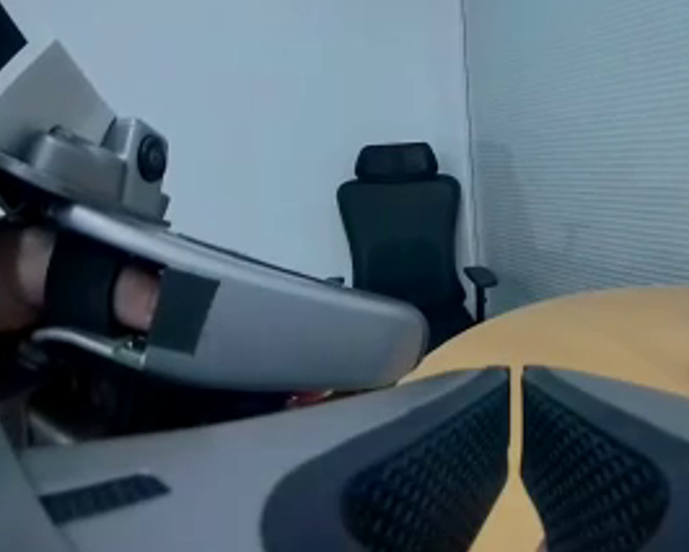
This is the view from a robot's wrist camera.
Comparing point 641,283 with point 312,14, the nearer to the camera is point 641,283.
Comparing point 625,198 and point 674,115, the smaller distance from the camera belongs to point 674,115.
Measured from the camera, point 257,6 is 143 cm away.
The estimated depth of point 180,115 from the camera is 149 cm.
